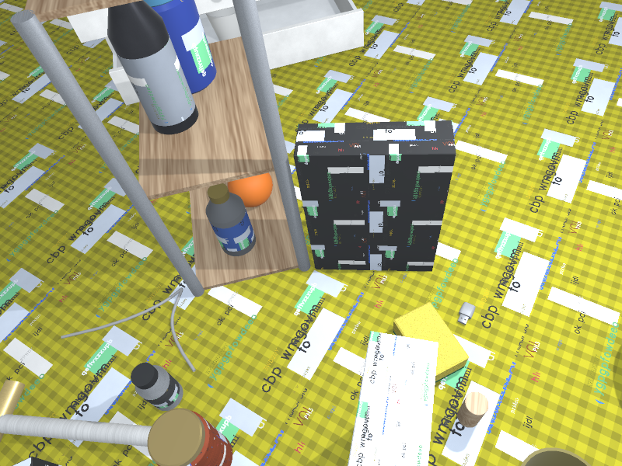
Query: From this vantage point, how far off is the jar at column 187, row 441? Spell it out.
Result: Fifty centimetres
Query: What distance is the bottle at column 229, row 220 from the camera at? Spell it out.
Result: Seventy centimetres
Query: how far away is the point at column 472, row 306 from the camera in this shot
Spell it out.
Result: Sixty-eight centimetres
